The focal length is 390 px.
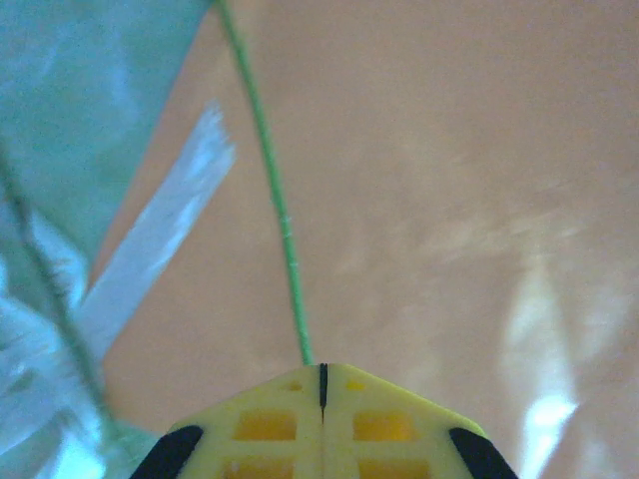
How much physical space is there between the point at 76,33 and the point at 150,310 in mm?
145

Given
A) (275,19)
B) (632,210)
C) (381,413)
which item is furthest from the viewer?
(632,210)

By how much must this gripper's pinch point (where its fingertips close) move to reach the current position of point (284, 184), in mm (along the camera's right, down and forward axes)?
(-20, -59, 112)

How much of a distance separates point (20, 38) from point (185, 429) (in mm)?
222

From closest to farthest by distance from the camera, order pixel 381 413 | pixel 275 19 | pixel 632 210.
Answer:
pixel 381 413
pixel 275 19
pixel 632 210

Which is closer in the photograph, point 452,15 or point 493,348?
point 452,15

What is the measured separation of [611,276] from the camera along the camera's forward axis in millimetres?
221

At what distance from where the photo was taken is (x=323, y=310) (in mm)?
217

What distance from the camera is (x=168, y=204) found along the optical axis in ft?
0.674

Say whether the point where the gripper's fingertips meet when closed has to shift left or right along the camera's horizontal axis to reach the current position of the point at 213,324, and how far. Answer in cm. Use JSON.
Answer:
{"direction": "left", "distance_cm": 6.0}

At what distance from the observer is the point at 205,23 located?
194 millimetres

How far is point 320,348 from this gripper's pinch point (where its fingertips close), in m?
0.129

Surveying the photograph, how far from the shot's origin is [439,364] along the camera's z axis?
0.225 meters

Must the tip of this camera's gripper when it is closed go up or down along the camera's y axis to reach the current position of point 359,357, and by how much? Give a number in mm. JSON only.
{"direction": "down", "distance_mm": 37}

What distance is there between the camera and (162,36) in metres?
0.194

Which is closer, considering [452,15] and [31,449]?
[452,15]

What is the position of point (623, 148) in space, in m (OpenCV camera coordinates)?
(0.165, -0.049, 0.211)

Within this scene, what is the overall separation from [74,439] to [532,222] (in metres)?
0.284

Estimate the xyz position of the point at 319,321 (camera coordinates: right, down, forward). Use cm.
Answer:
(0.0, 4.6, 21.8)

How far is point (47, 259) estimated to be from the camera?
0.679 ft

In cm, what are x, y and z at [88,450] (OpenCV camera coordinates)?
(-13.2, 12.0, 22.1)

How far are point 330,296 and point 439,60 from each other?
0.137 meters

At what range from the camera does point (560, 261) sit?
21.8 cm

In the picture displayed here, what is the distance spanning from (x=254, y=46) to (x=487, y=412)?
0.794ft

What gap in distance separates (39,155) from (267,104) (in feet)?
0.394

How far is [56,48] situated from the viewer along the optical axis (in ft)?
0.633

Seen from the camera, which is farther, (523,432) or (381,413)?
(523,432)
